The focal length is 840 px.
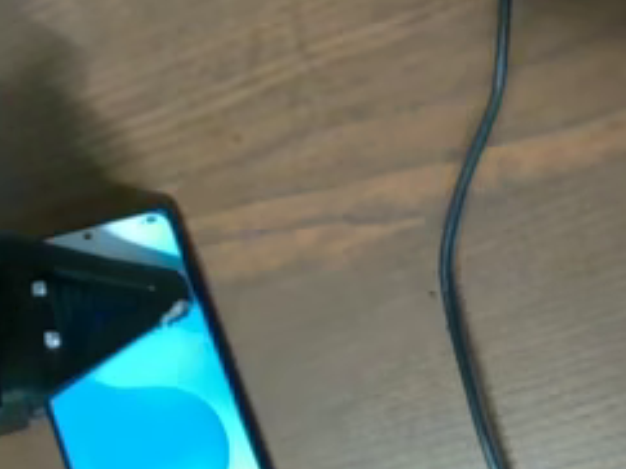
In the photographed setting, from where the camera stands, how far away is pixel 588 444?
314 millimetres

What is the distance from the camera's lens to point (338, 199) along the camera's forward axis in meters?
0.360

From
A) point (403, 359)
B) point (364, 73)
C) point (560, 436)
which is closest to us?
point (560, 436)

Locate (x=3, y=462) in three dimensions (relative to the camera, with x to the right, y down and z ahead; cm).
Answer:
(-14.8, 10.9, 39.5)

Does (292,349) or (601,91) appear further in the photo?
(292,349)

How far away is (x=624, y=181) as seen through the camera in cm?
32.4

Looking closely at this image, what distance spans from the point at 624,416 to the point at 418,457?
0.082 m

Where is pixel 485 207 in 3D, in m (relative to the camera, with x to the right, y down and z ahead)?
(0.070, -0.010, 0.340)

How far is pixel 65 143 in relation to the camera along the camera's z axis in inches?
16.01

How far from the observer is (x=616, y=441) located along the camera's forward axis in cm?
31.1

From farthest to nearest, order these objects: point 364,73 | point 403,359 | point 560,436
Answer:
point 364,73 → point 403,359 → point 560,436

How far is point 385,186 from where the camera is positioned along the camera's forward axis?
0.355m

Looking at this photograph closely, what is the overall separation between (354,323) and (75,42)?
0.193 meters

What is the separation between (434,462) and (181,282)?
5.08 inches

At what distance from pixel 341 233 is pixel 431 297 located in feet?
0.156

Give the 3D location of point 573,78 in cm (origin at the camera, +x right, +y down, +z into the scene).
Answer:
(10.4, -6.1, 33.7)

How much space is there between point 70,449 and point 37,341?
0.062 m

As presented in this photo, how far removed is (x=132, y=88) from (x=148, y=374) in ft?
0.445

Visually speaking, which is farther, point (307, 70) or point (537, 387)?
point (307, 70)

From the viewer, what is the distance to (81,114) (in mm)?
406

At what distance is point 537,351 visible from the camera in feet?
1.068

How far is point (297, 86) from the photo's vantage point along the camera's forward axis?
1.225 ft

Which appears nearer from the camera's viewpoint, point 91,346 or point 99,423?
point 91,346
